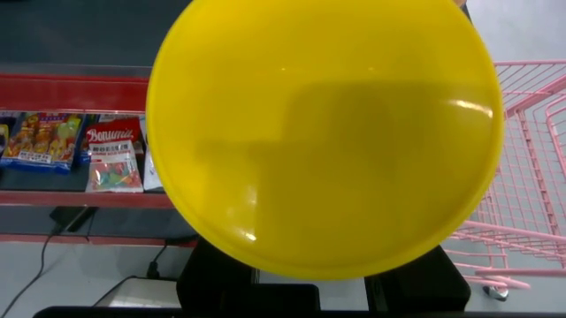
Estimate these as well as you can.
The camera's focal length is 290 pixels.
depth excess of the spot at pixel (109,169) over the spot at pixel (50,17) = 35.8cm.
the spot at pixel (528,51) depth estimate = 152.8cm.
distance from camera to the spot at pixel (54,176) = 66.5cm.
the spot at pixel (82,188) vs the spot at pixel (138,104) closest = The spot at pixel (138,104).
